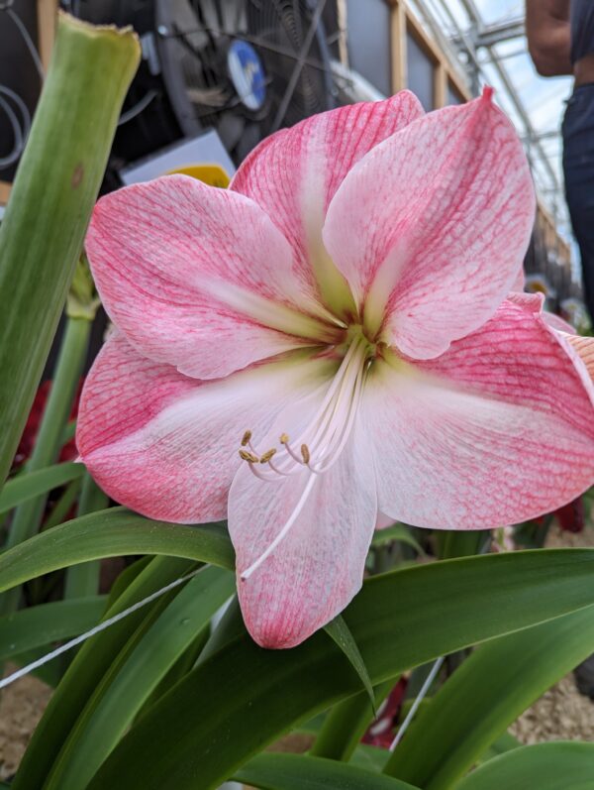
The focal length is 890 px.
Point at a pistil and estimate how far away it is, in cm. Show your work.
Location: (313, 436)
Edge pixels: (242, 577), (368, 343)
Span in pixels = sqrt((368 - 242)^2 + (577 - 343)^2) = 266 px
Real span: about 10.1 cm
Distance from the camera = focal length * real span / span in pixels = 890 * 10.1 / 266 = 33.8 cm
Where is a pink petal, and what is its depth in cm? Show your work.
Location: (435, 227)
Edge pixels: (389, 342), (486, 94)
Span in pixels = sqrt((486 - 389)^2 + (342 - 94)^2) = 266 px
Real span: about 9.1 cm
Distance from the camera = focal length * real span / span in pixels = 890 * 9.1 / 266 = 30.4 cm
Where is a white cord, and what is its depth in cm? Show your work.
Location: (417, 702)
Edge pixels: (390, 750), (443, 655)
Span in pixels = sqrt((443 - 390)^2 + (750 - 655)^2) = 109 px
Real span: about 4.8 cm
Distance from the camera = focal length * real span / span in pixels = 890 * 4.8 / 109 = 39.2 cm
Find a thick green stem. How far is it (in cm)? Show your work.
Location: (91, 569)
Edge pixels: (80, 597), (92, 478)
Span in pixels = sqrt((92 - 80)^2 + (597 - 478)^2) = 120 px
Real span: about 8.0 cm
Distance from the camera = focal length * real span / span in pixels = 890 * 8.0 / 120 = 59.3 cm
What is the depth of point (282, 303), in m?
0.351
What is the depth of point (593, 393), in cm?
28.3
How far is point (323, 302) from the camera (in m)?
0.354
